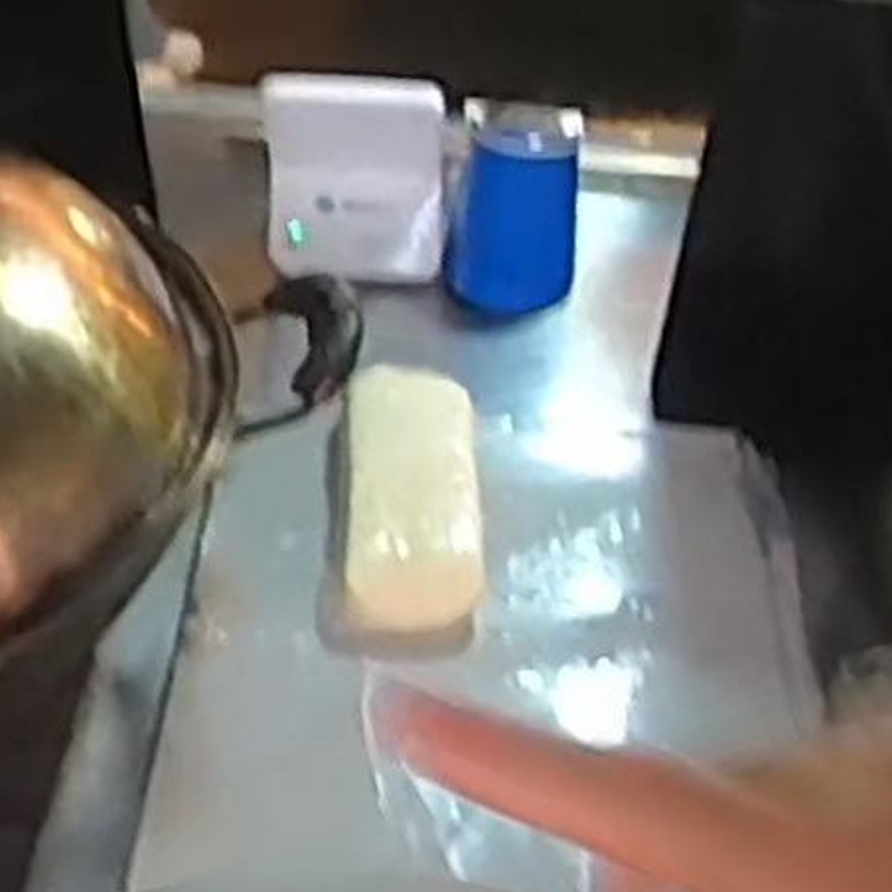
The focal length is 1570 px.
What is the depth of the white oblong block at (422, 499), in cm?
86.1
